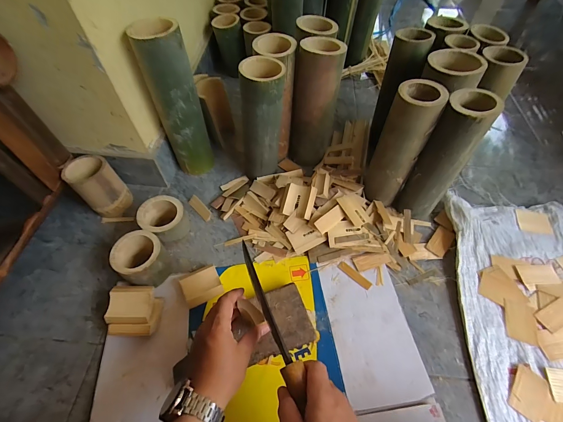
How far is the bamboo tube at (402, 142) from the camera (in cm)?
57.2
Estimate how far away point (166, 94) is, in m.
0.596
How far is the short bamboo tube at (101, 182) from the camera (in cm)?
64.4
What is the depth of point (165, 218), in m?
0.571
